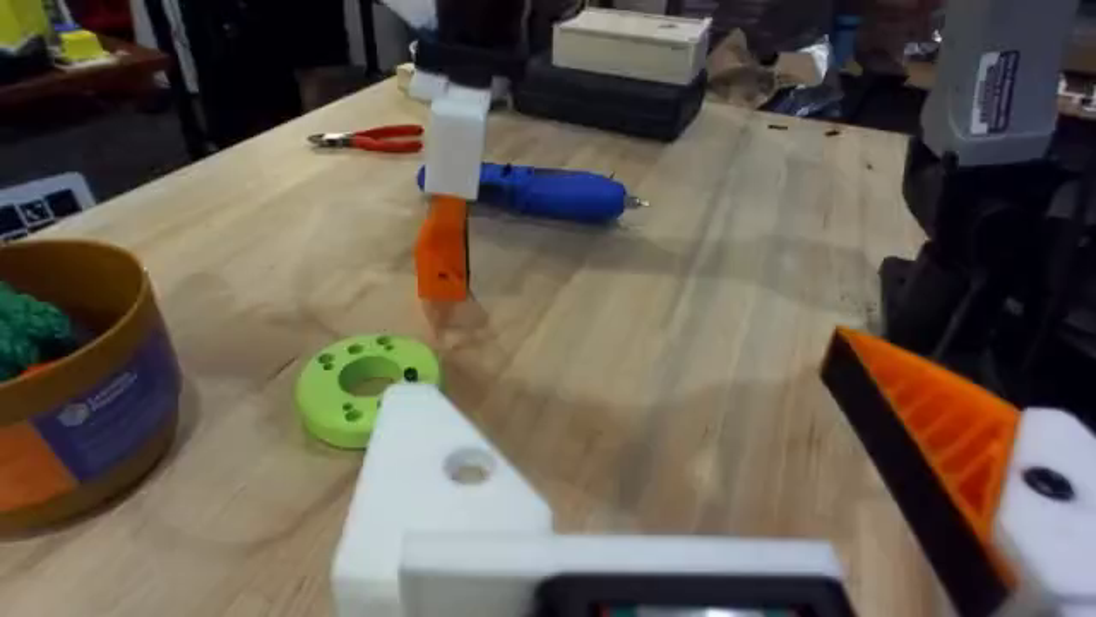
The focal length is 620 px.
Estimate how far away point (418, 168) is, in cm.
69.2
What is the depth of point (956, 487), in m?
0.146
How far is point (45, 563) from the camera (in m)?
0.302
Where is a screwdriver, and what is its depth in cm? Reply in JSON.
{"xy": [553, 194], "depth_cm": 58.4}
